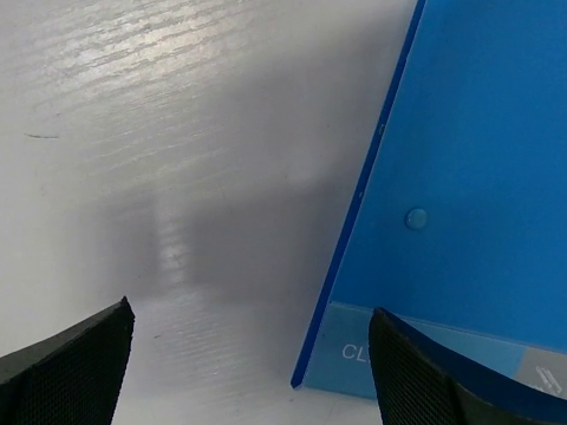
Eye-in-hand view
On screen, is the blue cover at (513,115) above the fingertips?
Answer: yes
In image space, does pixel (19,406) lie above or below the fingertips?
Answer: below
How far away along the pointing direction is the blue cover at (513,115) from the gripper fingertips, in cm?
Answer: 6.0
